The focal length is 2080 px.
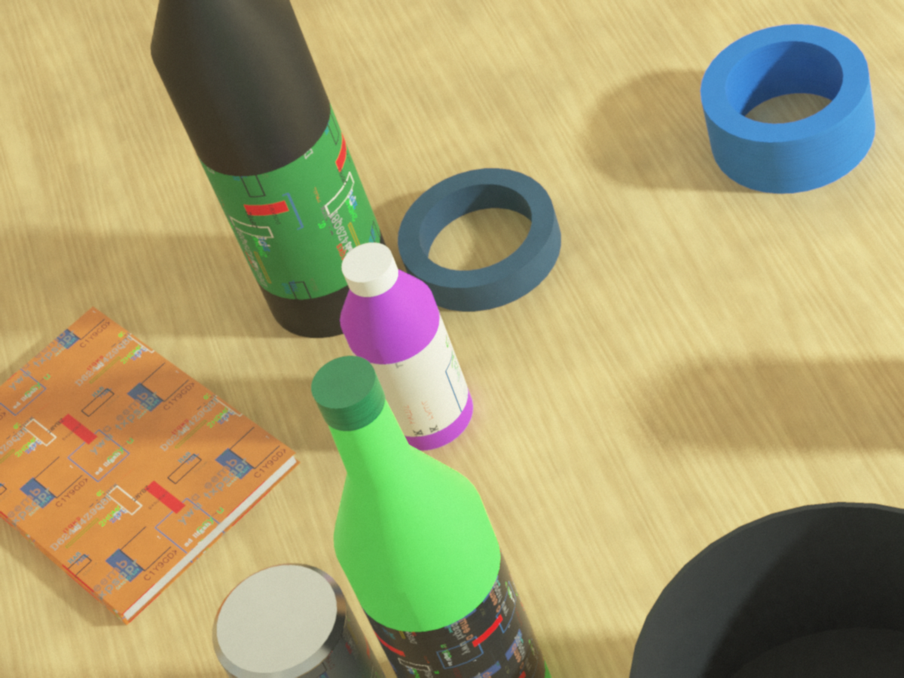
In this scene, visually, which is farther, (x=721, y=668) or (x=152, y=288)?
(x=152, y=288)

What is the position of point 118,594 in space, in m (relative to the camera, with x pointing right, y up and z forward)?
(-0.201, -0.154, 1.256)

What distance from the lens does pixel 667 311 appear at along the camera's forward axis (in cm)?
130.9

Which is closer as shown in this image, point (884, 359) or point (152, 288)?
point (884, 359)

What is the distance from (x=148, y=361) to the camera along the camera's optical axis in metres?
1.374

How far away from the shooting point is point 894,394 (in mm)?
1226

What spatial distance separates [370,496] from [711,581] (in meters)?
0.203

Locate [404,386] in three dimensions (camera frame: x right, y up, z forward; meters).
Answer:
(-0.028, -0.028, 1.236)

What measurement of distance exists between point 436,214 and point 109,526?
0.301 meters

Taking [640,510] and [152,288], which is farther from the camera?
[152,288]

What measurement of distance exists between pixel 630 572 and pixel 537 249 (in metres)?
0.244

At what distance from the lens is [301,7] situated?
5.212ft

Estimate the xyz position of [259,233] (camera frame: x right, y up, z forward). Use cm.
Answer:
(-11.9, 6.6, 129.2)

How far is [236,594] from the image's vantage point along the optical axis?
43.70 inches

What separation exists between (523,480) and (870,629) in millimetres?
233

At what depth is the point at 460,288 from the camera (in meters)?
1.332

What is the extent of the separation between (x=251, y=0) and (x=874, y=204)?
0.421 metres

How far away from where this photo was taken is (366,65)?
152.8 cm

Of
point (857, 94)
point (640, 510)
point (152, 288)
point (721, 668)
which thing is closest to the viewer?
point (721, 668)

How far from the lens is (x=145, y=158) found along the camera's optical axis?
4.989 feet

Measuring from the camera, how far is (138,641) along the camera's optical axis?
1.244 m

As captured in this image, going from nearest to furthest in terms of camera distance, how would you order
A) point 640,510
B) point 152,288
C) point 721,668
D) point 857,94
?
point 721,668 < point 640,510 < point 857,94 < point 152,288

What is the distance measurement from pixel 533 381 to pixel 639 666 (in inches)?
12.18
